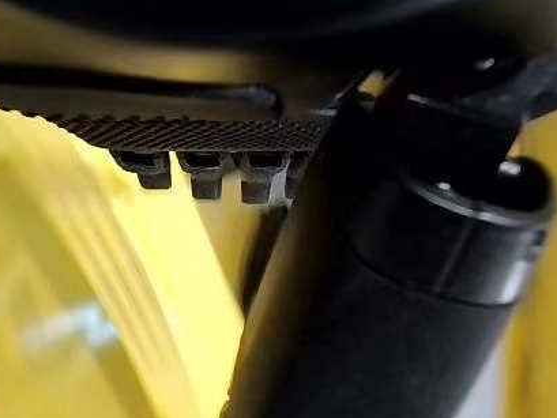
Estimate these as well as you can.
[request] How far is the point at (x=232, y=127) from where the picture was taken? Answer in cm.
[reply] 7.4 centimetres
[request] Report the depth value at the point at (x=522, y=277). Answer in cm.
[reply] 5.8 centimetres
[request] Need depth of the point at (x=455, y=402) from the camera. Answer in cm.
[reply] 6.7 centimetres
[request] Checking: how far is the point at (x=267, y=270) from my camera right now? Answer in cm.
[reply] 7.3 centimetres
[request] In this image, is the point at (x=98, y=128) over 3.7 centimetres away from the camera? (yes/no)
[reply] yes
[request] How far does the point at (x=368, y=322) lie from the point of view of this shot? Answer in cm.
[reply] 6.0 centimetres
[request] Estimate the distance between the camera and the point at (x=424, y=266). Answer in cm.
[reply] 5.6 centimetres
